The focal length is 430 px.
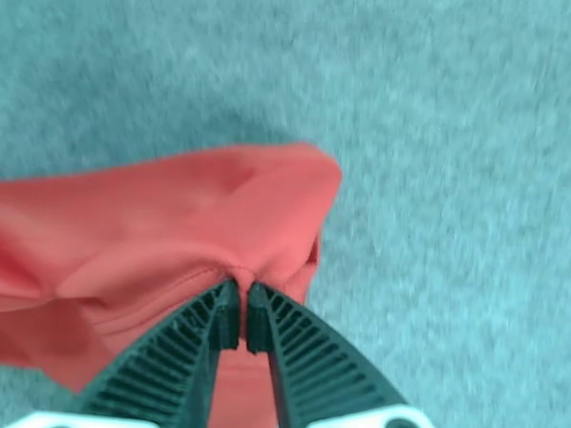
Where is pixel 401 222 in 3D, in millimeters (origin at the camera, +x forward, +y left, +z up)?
(308, -82, -6)

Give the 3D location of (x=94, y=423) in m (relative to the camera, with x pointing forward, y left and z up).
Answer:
(0.073, 0.032, -0.035)

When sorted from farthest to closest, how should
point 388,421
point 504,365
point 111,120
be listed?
point 111,120, point 504,365, point 388,421

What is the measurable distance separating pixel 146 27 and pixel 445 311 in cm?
30.8

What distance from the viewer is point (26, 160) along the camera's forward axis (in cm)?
32.5

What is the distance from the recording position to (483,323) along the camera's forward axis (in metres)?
0.30

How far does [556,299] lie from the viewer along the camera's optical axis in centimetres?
29.7

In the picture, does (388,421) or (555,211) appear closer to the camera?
(388,421)

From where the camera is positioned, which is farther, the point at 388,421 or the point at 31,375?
the point at 31,375

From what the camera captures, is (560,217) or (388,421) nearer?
(388,421)

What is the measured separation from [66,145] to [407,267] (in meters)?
0.27

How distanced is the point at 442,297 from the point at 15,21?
390 millimetres

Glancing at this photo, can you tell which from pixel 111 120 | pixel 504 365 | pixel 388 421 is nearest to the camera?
pixel 388 421

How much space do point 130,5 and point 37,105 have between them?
0.11 metres

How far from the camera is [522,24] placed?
0.33 m

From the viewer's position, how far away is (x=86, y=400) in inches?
3.17

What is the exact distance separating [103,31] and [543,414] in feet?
1.38

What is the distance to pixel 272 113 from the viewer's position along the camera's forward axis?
0.33 metres

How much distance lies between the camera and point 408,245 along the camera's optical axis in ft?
1.00

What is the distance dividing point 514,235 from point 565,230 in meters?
0.04

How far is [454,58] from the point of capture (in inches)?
12.91

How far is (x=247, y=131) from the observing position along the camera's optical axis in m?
0.32

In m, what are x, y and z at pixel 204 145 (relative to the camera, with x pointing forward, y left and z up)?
(0.322, 0.060, 0.051)
